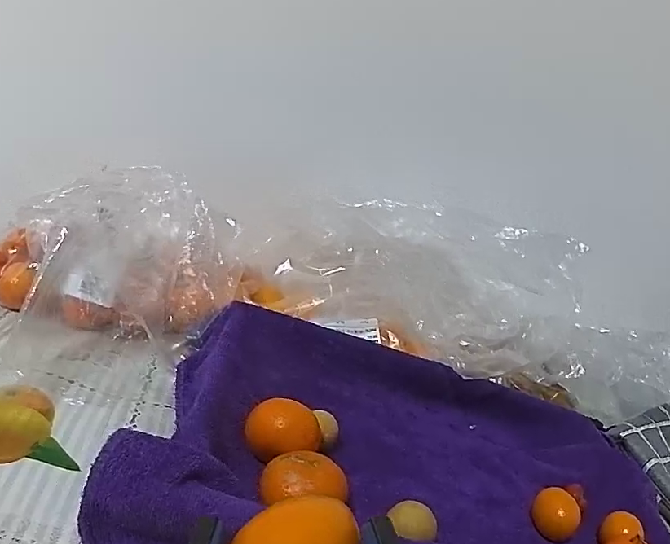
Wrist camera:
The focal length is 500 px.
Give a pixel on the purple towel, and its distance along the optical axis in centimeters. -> 465,441, 34.7 centimetres
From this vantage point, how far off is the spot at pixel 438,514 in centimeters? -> 25.5
